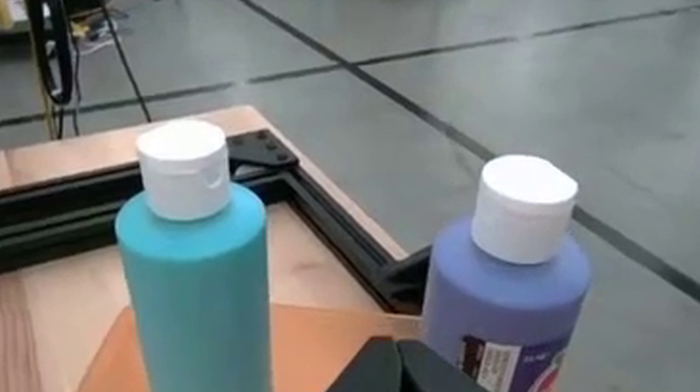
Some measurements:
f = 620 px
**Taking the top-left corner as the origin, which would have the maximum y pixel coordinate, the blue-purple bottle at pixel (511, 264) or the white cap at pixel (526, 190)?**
The blue-purple bottle.

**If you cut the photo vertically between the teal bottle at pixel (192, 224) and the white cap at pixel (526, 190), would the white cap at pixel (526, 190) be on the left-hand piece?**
No.

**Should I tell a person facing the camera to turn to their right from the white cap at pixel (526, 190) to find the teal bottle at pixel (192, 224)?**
Yes.

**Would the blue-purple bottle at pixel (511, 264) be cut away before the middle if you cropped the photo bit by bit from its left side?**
No.

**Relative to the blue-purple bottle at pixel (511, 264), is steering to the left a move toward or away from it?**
Away from.

